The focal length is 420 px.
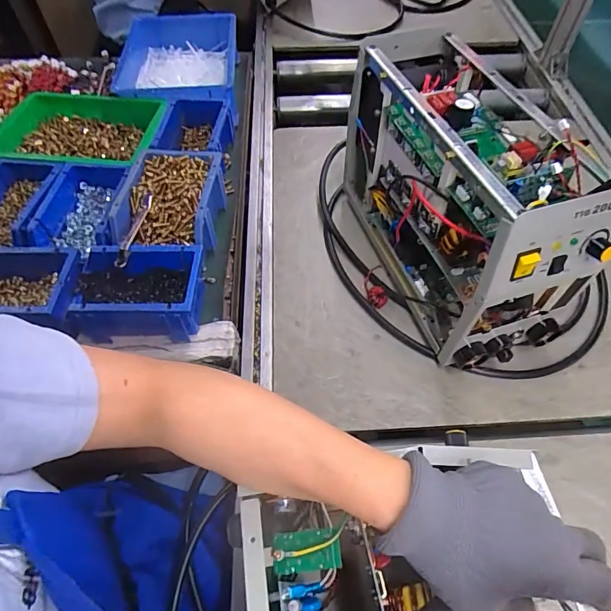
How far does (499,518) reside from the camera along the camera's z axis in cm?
24.4

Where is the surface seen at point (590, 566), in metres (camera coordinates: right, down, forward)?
(0.168, 0.153, 0.242)

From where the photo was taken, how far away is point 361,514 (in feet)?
0.851

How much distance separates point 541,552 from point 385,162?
481mm

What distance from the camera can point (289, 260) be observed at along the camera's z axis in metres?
0.642

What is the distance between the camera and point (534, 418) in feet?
1.625

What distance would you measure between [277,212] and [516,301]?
0.384 metres

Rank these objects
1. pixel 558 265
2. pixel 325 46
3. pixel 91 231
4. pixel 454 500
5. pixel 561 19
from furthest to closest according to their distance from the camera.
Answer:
1. pixel 325 46
2. pixel 561 19
3. pixel 91 231
4. pixel 558 265
5. pixel 454 500

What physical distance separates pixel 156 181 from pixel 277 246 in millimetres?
196

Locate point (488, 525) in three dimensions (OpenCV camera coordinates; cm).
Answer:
(10.7, 12.8, 24.1)

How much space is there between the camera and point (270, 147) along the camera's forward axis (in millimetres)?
807

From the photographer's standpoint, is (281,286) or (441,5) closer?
(281,286)

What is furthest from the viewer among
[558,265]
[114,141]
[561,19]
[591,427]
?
[561,19]

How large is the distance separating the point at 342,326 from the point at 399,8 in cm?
100.0

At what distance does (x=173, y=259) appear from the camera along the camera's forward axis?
53.2cm

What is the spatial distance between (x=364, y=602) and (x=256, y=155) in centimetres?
71.9

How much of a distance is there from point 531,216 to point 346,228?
14.58 inches

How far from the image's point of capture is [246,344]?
555mm

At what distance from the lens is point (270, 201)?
70.9 centimetres

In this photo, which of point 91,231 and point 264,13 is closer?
point 91,231

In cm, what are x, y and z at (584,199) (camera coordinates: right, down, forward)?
(24.1, -9.2, 36.0)

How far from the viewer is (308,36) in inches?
40.89

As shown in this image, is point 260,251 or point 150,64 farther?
point 150,64
